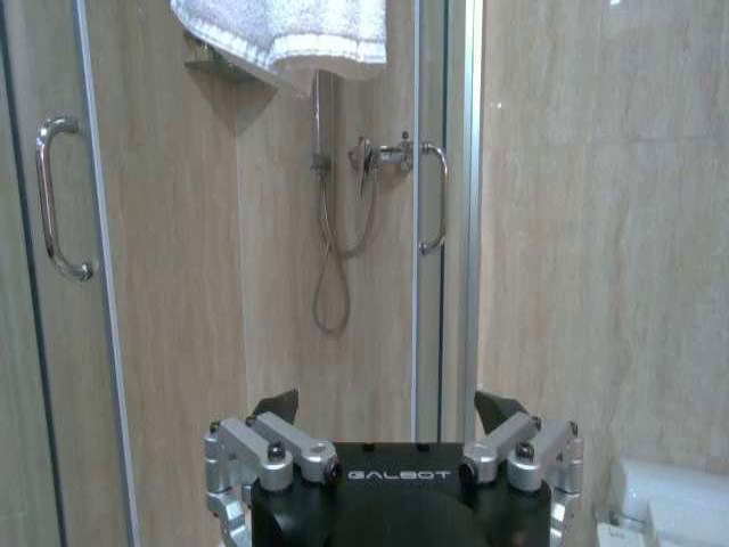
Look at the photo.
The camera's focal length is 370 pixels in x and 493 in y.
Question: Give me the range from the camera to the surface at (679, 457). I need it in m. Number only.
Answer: 0.826

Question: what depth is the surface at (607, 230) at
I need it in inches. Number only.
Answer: 33.1

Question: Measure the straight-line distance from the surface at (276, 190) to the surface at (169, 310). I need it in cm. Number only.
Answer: 43.6

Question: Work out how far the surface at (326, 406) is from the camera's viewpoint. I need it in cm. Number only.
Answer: 124.2

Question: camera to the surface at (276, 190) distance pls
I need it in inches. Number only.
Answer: 49.6

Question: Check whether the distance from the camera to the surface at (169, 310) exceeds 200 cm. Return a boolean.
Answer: False

